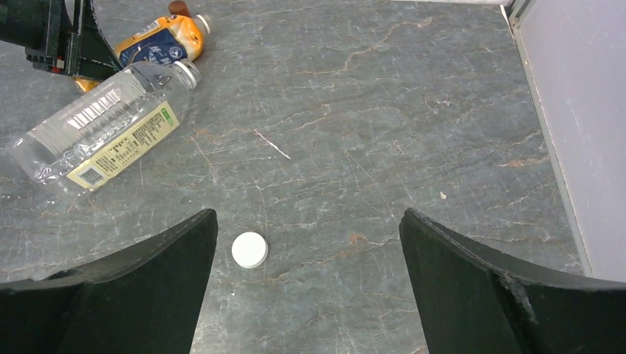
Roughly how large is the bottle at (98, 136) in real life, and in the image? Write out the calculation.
Real span ≈ 23.2 cm
Opposite edges: (33, 179), (198, 71)
Span in pixels = √((198 - 33)² + (179 - 71)²) = 197 px
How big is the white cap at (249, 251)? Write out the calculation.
Real span ≈ 4.0 cm
Opposite edges: (249, 232), (249, 268)
Span in pixels = 268 - 232 = 36 px
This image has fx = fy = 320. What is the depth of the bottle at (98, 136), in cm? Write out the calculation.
Distance from the camera = focal length · real span / span in pixels = 320 · 23.2 / 197 = 37.7 cm
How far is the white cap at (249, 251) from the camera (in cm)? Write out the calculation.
Distance from the camera = focal length · real span / span in pixels = 320 · 4.0 / 36 = 35.6 cm
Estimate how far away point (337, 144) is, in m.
0.432
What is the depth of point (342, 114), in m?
0.454
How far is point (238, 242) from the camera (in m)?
0.364
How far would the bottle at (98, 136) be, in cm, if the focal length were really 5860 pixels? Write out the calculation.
Distance from the camera = focal length · real span / span in pixels = 5860 · 23.2 / 197 = 690.1 cm
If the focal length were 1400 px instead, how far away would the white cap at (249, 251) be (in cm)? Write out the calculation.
Distance from the camera = focal length · real span / span in pixels = 1400 · 4.0 / 36 = 155.6 cm
